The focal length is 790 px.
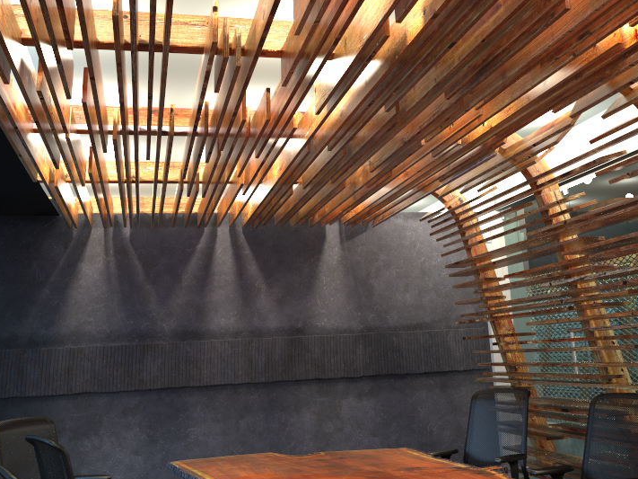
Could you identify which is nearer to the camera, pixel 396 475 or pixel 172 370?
pixel 396 475

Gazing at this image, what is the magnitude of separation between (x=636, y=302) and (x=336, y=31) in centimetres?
463

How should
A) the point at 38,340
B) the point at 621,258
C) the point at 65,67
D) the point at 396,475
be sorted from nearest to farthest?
the point at 65,67 < the point at 396,475 < the point at 621,258 < the point at 38,340

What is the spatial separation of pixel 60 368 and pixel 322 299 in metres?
2.76

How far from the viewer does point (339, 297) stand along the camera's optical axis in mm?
9069

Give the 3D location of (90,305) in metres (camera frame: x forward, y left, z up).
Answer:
(8.53, 2.35, -0.64)

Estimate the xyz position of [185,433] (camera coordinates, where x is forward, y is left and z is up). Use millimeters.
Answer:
(8553, 1340, -1915)

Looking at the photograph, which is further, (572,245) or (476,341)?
(476,341)

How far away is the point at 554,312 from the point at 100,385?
4.68 metres

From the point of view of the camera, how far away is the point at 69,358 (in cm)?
840

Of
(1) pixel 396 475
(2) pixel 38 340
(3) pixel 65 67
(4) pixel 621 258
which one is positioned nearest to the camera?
(3) pixel 65 67

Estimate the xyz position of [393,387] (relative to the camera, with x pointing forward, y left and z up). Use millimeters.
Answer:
(9057, -828, -1596)

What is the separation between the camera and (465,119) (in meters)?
5.03

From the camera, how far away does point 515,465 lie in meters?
5.75

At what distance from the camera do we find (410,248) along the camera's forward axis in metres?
9.33

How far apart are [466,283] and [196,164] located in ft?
9.96

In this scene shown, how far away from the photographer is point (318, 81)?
15.1 feet

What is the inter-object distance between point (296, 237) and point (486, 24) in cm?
573

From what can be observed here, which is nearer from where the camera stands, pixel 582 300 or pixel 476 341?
pixel 582 300

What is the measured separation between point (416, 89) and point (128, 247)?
197 inches

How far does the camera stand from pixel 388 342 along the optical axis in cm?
909

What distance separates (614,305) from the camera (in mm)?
5489

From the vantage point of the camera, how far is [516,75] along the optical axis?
13.6ft
